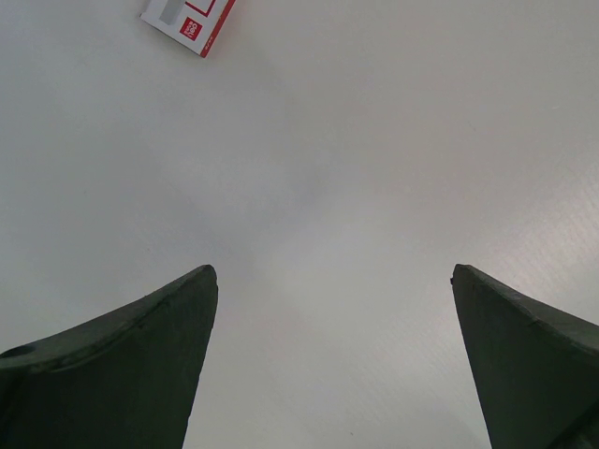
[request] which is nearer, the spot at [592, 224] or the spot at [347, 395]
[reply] the spot at [592, 224]
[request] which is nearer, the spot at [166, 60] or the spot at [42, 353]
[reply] the spot at [42, 353]
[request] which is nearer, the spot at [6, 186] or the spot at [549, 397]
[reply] the spot at [549, 397]
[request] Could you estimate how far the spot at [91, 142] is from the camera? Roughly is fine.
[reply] 11 inches
